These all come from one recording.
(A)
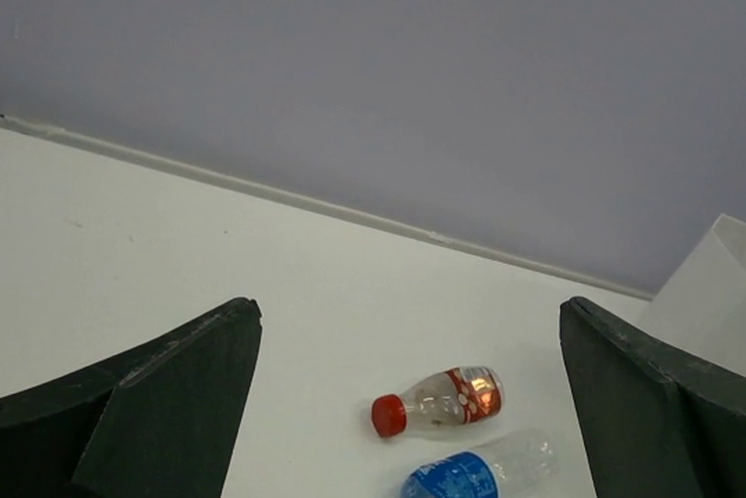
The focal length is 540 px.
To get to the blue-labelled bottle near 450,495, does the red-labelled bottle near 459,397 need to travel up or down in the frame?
down

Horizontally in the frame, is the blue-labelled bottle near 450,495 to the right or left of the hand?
right

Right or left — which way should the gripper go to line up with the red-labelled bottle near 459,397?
right

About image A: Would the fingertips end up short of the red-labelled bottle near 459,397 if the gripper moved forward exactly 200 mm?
Nope.

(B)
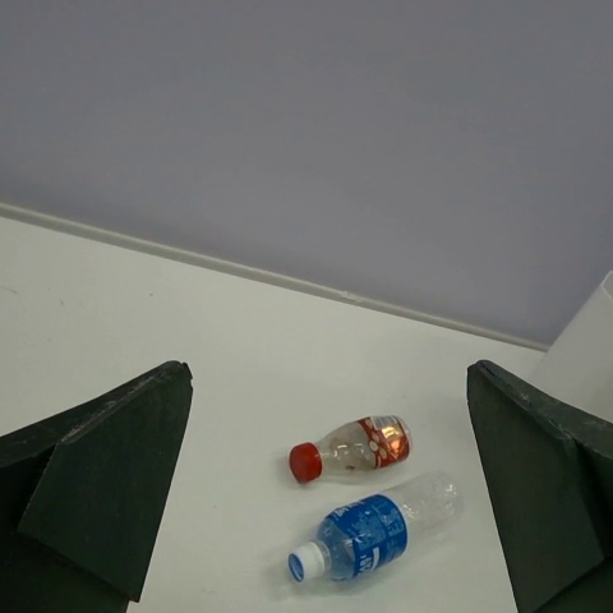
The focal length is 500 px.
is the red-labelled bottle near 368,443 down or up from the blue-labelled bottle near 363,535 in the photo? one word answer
up

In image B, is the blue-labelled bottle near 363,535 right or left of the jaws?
right

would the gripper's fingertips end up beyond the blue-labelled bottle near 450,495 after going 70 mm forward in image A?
Yep.

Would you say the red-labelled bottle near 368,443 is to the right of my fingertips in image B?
Yep.

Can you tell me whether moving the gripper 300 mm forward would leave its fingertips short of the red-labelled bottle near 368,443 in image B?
Nope.

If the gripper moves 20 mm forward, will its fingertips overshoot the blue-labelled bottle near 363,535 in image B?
Nope.

